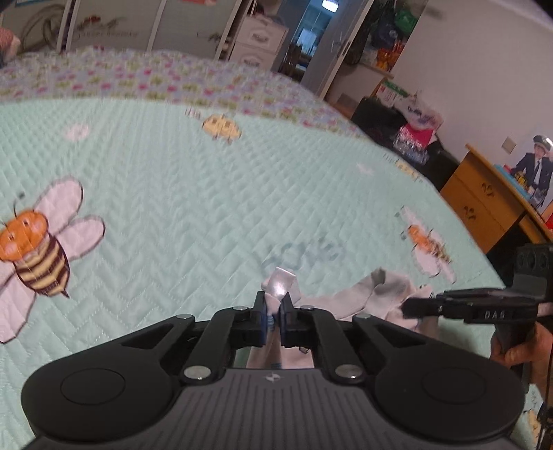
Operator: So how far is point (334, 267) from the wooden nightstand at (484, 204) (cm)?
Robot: Approx. 115 cm
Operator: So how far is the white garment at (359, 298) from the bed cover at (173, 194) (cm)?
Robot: Approx. 23 cm
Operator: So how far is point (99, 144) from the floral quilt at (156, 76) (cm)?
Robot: Approx. 44 cm
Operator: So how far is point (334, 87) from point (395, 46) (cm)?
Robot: Approx. 84 cm
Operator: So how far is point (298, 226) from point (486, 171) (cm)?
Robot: Approx. 118 cm
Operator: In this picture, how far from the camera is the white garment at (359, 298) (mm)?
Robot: Approx. 249 mm
